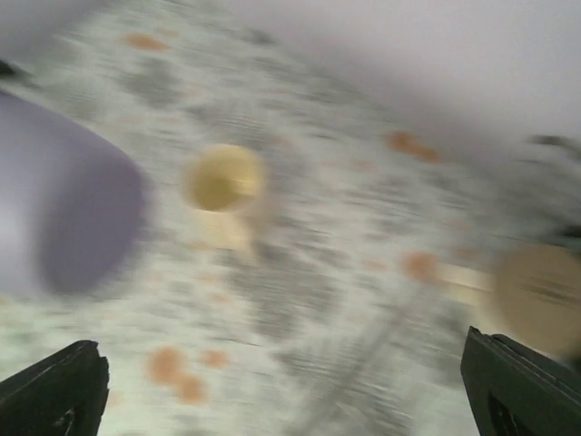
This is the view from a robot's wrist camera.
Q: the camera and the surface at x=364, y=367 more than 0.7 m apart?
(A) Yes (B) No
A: (B)
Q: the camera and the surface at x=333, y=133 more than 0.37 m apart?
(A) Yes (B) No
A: (A)
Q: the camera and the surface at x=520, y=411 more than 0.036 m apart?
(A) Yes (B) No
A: (A)
